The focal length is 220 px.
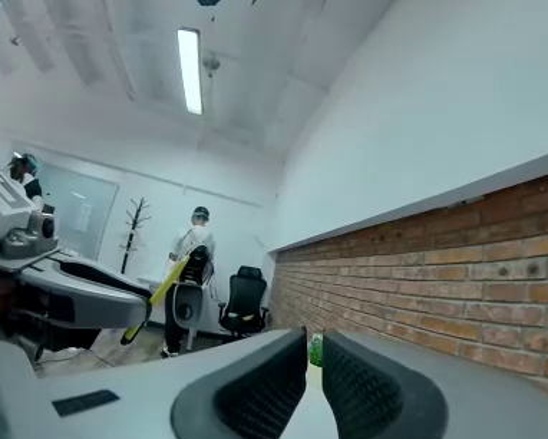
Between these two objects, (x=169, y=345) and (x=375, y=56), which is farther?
(x=169, y=345)

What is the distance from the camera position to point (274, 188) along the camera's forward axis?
3785 mm

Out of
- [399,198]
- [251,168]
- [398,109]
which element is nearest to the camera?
[399,198]

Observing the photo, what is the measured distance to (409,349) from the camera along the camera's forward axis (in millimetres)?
69

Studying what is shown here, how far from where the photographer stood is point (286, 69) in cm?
215.1

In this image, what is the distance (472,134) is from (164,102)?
4185 millimetres

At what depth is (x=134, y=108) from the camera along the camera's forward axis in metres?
3.44

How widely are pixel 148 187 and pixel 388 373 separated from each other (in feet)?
12.73

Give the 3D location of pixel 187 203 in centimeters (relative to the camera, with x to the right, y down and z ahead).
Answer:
(-138.4, -26.0, 340.5)

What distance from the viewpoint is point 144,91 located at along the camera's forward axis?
123.83 inches

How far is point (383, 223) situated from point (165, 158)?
3557 millimetres

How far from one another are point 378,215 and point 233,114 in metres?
2.99

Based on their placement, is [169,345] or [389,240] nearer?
[389,240]

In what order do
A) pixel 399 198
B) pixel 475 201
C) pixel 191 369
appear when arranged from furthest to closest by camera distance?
pixel 399 198
pixel 475 201
pixel 191 369

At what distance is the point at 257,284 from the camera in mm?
3197

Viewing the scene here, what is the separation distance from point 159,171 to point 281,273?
99.61 inches

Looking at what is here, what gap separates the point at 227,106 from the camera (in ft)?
9.87

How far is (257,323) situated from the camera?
2.78 m

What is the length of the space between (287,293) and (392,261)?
5.487 feet

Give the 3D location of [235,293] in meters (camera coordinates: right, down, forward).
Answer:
(-0.573, 1.078, 3.110)

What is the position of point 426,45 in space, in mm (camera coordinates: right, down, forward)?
(654, -803, 666)

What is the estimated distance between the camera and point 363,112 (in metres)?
1.20
